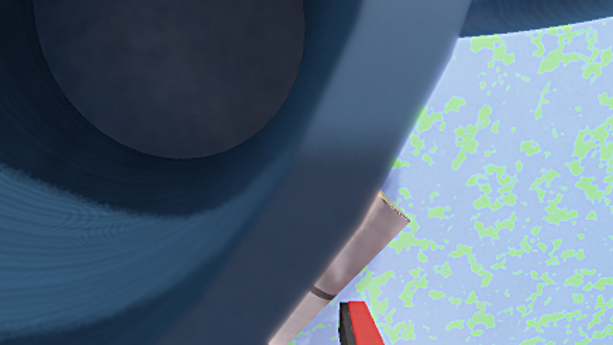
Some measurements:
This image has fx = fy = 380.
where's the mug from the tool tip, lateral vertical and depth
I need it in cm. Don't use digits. Three centimetres left, six centimetres up, one centimetre forward.
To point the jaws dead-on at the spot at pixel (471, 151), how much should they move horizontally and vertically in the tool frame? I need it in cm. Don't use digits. Six centimetres right, four centimetres up.
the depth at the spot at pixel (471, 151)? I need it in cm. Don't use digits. Ten centimetres.
